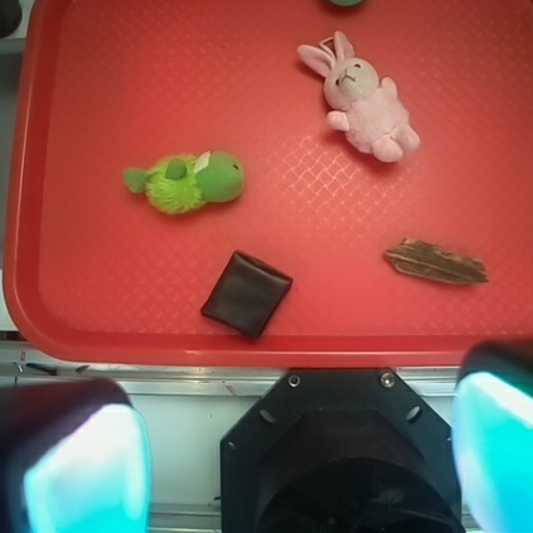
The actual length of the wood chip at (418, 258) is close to 6.6 centimeters.
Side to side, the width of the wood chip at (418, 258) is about 2.3 centimeters.
